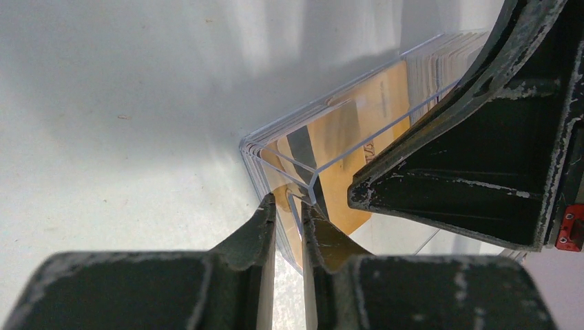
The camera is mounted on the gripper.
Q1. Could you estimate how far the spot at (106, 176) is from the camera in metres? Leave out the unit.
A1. 0.122

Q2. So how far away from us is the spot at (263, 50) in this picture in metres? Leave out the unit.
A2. 0.147

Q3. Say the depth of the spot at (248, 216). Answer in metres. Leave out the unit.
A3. 0.171

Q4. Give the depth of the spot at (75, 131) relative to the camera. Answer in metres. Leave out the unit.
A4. 0.111

